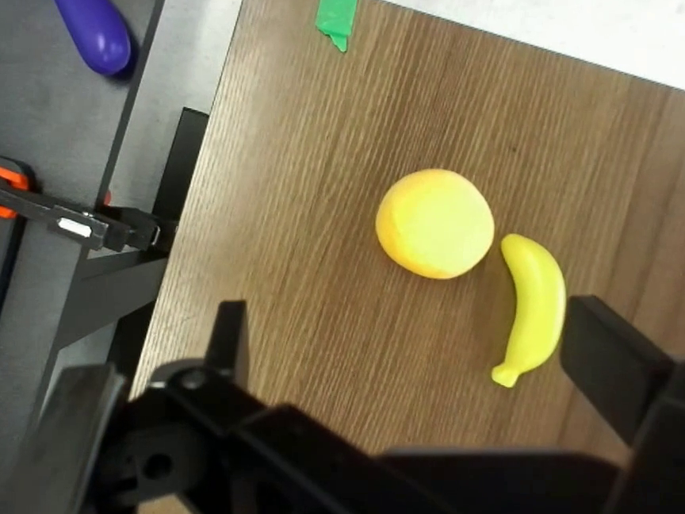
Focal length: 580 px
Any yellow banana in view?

yep

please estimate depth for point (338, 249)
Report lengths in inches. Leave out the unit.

15.5

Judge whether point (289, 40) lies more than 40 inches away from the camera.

nope

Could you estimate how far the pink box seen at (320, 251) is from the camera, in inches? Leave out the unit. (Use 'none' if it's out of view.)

none

